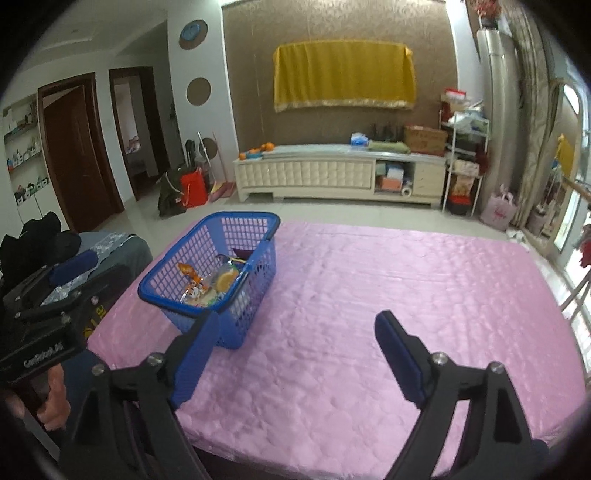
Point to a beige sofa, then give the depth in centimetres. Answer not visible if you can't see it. not visible
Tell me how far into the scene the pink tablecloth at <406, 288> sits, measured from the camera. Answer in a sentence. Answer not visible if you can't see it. The camera is separated from the pink tablecloth at <406, 288> by 40.7 cm.
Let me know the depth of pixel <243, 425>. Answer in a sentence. Pixel <243, 425> is at a depth of 22.5 cm.
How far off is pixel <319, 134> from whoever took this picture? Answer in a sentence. The distance between the lens and pixel <319, 134> is 175.1 cm.
